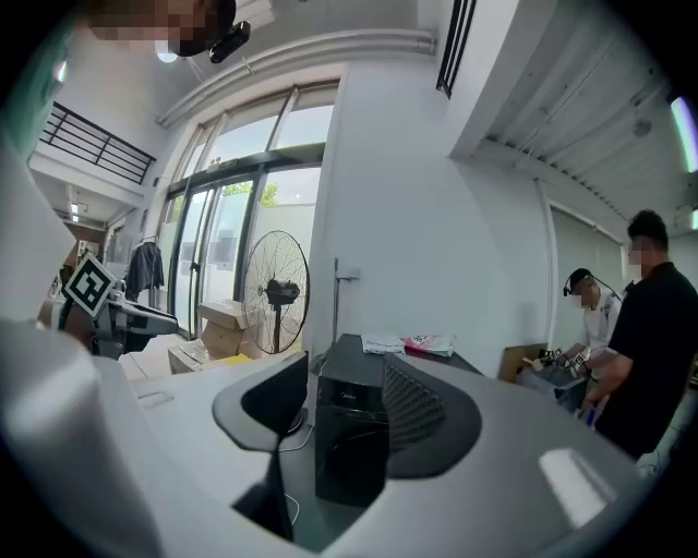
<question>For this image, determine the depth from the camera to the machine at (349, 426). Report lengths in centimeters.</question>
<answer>43.5 centimeters</answer>
